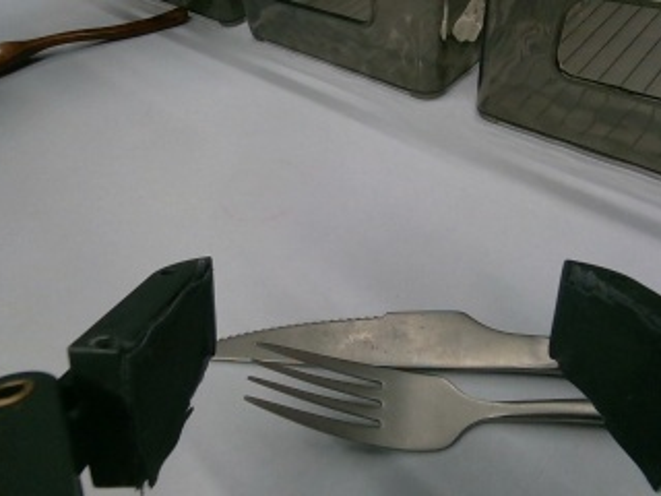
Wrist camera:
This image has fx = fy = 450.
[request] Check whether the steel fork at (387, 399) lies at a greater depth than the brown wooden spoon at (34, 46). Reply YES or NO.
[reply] NO.
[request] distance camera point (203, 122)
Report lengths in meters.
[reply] It's 0.24 m away.
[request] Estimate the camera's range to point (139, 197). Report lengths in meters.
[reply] I'd estimate 0.21 m.
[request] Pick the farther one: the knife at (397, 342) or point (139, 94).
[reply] Point (139, 94), I'd say.
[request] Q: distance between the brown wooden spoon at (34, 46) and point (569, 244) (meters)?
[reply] About 0.37 m apart.
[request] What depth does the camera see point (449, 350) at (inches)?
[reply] Approximately 6 in.
